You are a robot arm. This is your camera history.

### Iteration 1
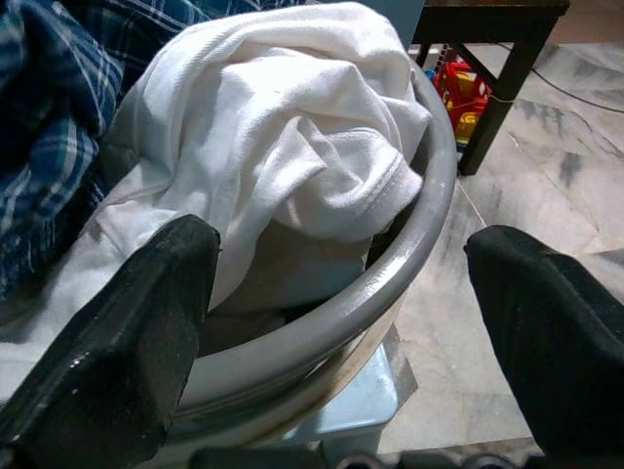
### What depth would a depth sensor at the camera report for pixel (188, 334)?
84 mm


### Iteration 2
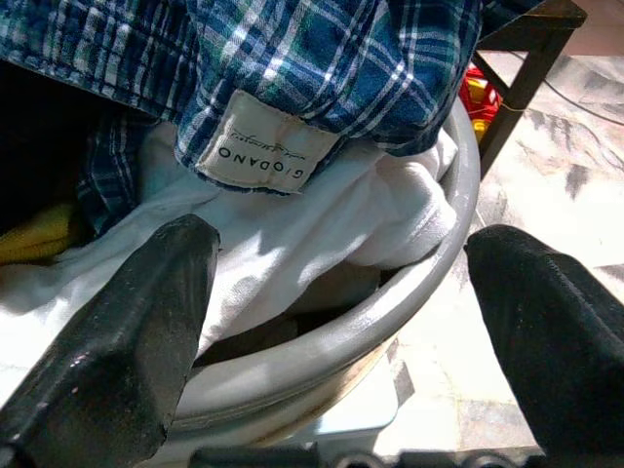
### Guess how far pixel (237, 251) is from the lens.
133 mm

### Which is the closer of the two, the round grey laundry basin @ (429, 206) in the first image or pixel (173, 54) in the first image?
pixel (173, 54) in the first image

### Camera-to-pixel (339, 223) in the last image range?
138 mm

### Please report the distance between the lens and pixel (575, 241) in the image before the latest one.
916 mm

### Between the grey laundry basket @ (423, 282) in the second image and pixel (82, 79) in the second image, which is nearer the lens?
pixel (82, 79) in the second image

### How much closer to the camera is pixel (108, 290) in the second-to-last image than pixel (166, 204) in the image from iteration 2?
89 mm

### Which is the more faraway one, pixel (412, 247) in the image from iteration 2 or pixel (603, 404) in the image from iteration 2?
pixel (412, 247) in the image from iteration 2

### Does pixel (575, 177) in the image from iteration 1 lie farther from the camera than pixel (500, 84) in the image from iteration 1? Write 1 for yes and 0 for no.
1

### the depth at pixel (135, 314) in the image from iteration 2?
62 mm

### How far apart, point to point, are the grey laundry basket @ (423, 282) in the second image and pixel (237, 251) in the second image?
72 mm

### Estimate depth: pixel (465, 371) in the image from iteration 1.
716 mm

